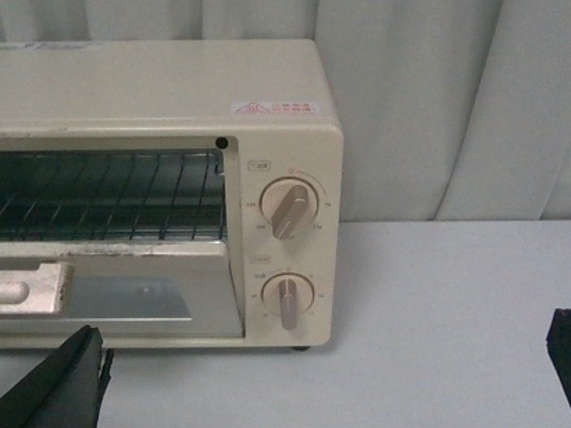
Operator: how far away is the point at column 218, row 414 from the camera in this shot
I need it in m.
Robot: roughly 0.40m
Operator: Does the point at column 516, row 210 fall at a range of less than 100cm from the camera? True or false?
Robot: true
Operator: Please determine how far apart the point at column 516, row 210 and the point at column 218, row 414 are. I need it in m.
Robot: roughly 0.40m
